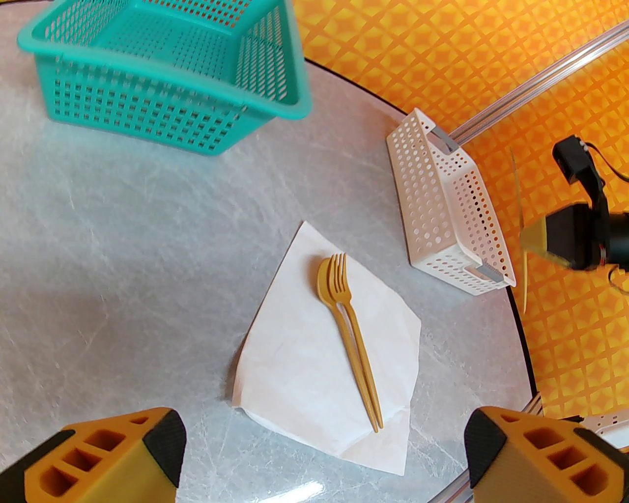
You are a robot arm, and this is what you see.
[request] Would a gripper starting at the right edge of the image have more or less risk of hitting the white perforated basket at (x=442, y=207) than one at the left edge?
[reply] more
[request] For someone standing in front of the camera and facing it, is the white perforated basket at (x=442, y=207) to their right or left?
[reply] left
